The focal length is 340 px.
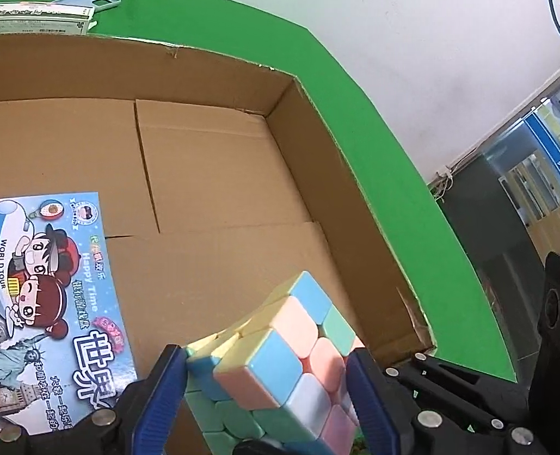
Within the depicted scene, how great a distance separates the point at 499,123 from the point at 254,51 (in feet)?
6.602

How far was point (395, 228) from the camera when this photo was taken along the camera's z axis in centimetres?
47.4

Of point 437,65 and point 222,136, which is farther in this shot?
point 437,65

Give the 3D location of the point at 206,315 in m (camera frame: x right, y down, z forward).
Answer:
(-0.055, 0.065, 0.240)

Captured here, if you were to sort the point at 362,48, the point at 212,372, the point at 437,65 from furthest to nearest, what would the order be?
the point at 437,65, the point at 362,48, the point at 212,372

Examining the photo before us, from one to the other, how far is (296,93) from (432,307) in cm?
33.0

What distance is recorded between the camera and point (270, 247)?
314mm

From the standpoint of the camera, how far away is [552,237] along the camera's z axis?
1684 millimetres

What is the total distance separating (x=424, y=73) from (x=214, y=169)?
4.293 ft

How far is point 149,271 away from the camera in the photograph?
0.234 m

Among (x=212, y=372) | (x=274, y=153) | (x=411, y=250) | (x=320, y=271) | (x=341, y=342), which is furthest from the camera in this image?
(x=411, y=250)

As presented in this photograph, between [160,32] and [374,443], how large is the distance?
22.33 inches

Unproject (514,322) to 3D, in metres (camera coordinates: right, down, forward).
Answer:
(1.694, 0.626, 1.913)

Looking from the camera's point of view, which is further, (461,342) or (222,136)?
(461,342)

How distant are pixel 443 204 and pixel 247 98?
2.378 m

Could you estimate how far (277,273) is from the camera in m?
0.302

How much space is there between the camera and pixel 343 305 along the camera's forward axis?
321 mm

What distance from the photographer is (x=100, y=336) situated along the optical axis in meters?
0.159

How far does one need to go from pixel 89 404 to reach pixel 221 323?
0.401 feet

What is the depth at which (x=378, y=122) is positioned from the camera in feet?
2.327

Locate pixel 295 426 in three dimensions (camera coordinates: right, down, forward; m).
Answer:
(0.006, 0.065, 0.096)

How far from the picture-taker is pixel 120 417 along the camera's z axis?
2.73 inches

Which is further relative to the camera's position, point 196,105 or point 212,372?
point 196,105
